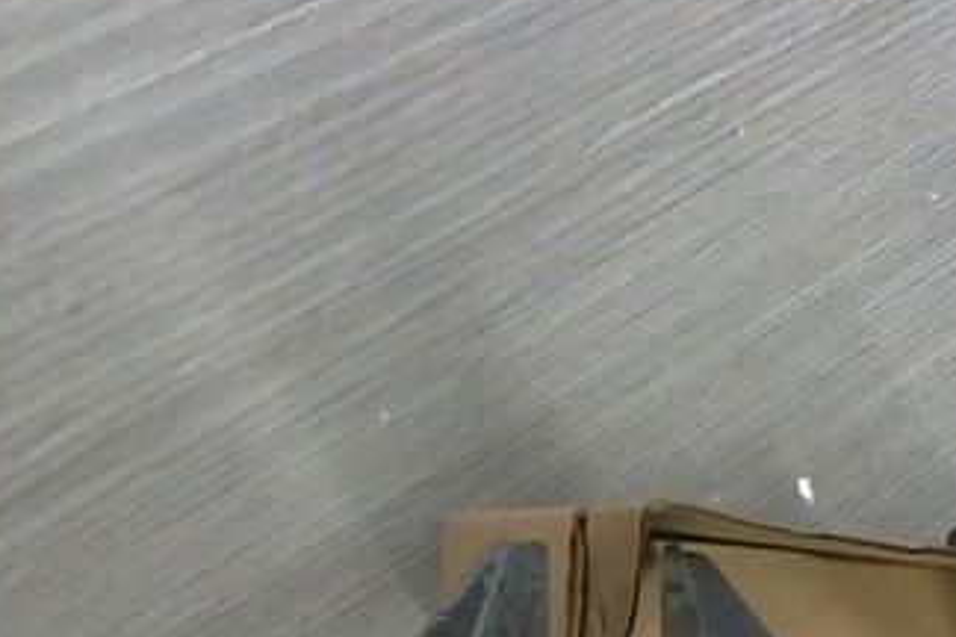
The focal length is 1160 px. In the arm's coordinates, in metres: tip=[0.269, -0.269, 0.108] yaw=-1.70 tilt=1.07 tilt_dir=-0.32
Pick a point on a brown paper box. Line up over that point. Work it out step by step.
Brown paper box: pixel (916, 626)
Going straight down, the gripper lands at: (580, 578)
Offset right in the image ≈ 0.051 m
Offset up in the image ≈ -0.006 m
Image right, in the arm's axes = (cos(yaw), sin(yaw)) = (cos(-1.70), sin(-1.70)) = (-0.129, -0.992)
Image up, in the arm's axes = (-sin(yaw), cos(yaw)) = (0.992, -0.129)
Move = offset right × image right + offset up × image up = 0.051 × (-0.129, -0.992) + (-0.006) × (0.992, -0.129) = (-0.013, -0.050) m
Goal = tip + move = (0.269, -0.269) + (-0.013, -0.050) = (0.256, -0.319) m
Length of the move = √((-0.013)² + (-0.050)²) = 0.052 m
Lined up already (within 0.02 m)? 0.052 ≥ 0.02, so no
